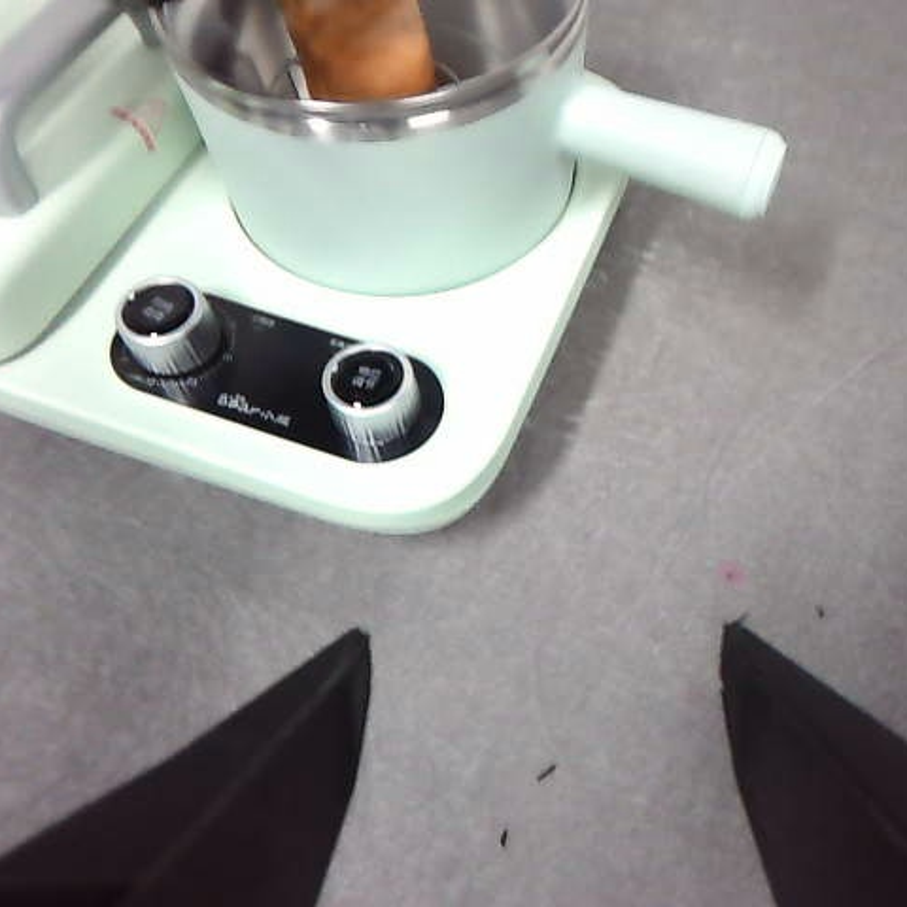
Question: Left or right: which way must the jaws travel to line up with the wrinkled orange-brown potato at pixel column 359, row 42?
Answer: Left.

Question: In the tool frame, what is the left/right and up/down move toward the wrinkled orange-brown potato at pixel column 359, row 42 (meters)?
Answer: 0.065 meters left, 0.098 meters up.

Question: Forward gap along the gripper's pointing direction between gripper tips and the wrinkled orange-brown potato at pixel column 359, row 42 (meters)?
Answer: 0.237 meters.

